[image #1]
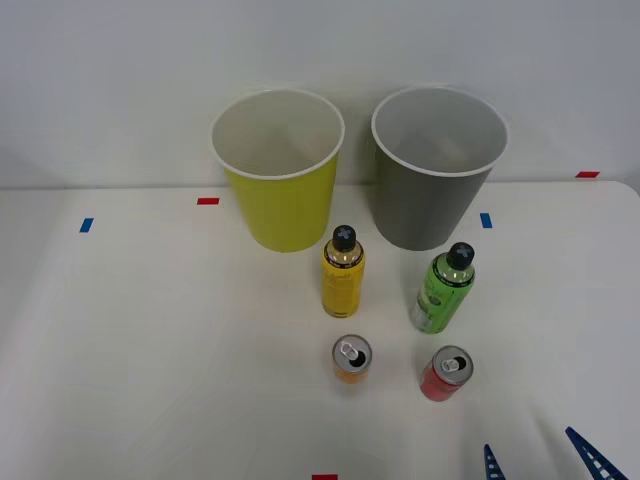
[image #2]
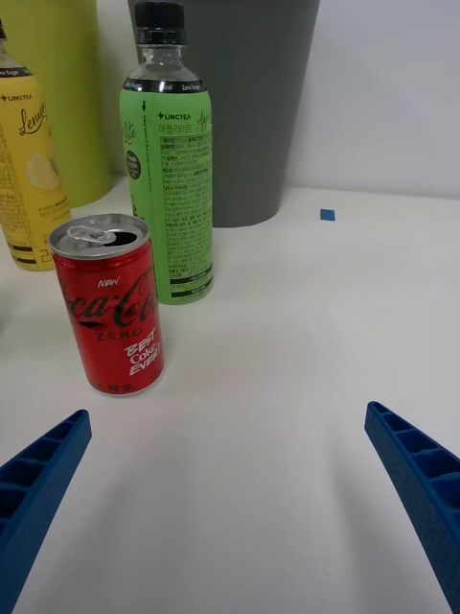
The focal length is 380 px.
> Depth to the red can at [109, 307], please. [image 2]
19.9 cm
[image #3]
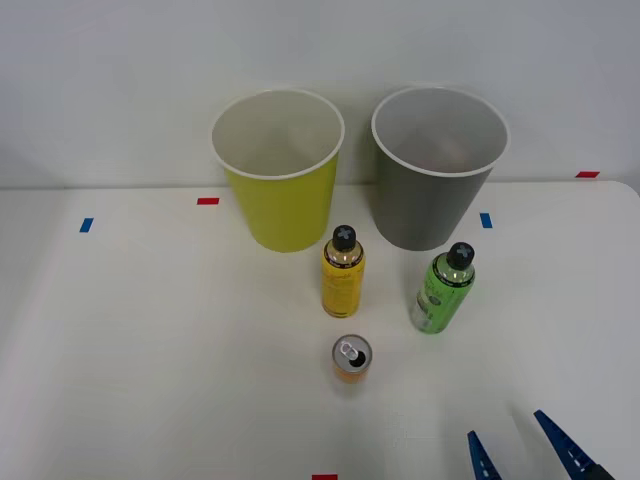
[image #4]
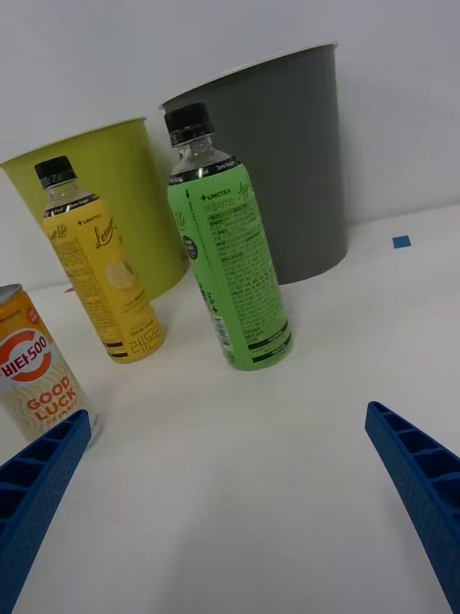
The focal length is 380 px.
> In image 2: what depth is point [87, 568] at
16.5 cm
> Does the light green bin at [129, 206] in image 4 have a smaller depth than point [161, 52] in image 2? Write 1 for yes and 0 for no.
0
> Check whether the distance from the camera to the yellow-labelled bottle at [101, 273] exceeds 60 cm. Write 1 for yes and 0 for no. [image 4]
0
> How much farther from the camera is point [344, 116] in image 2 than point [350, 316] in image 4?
17.8 cm
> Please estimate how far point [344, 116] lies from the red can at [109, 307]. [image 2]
48.6 cm
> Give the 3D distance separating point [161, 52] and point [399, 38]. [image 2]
39.5 cm
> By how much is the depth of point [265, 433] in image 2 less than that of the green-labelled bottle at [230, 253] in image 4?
5.0 cm
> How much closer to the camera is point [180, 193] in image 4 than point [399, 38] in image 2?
21.2 cm
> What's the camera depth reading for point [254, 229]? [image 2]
45.7 cm
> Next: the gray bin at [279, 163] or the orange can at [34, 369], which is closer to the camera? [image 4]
the orange can
